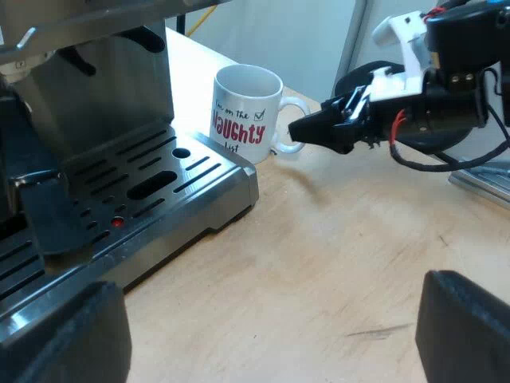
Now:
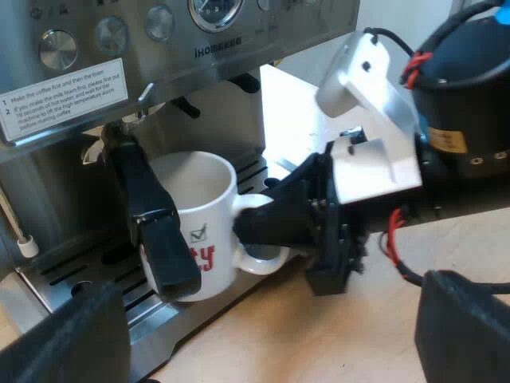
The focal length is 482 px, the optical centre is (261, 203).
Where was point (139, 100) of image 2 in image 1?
[18, 47]
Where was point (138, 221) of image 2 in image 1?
[16, 184]
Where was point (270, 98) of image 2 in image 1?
[179, 67]
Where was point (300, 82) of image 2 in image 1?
[211, 52]
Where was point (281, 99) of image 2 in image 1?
[191, 68]
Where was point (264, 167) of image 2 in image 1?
[173, 137]
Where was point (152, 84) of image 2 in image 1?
[34, 28]
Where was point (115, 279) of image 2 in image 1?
[1, 257]
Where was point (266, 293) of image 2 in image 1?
[175, 267]
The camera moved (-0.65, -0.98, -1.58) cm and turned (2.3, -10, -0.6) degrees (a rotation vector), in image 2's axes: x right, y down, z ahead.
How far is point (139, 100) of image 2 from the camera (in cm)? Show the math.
Same point in image 1: (18, 47)
Lens distortion: small
Without the rotation = (18, 47) rotated by (-2.3, 10, 0.6) degrees = (119, 76)
Parallax in y = 76 - 100 = -24 px
Pixels from centre = 76 - 203 = -127 px
Depth = (focal length * move down - pixels from centre * move ahead) / parallax = (482 * (-0.98) - (-127) * (-1.58)) / (-24) = (-472.36 - 200.66) / (-24) = -673.02 / (-24) = 28.0 cm
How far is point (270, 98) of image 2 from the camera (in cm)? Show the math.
Same point in image 1: (179, 67)
Lens distortion: small
Without the rotation = (179, 67) rotated by (-2.3, 10, 0.6) degrees = (266, 89)
Parallax in y = 89 - 98 = -9 px, too small to triangulate
Estimated depth: about 79.3 cm
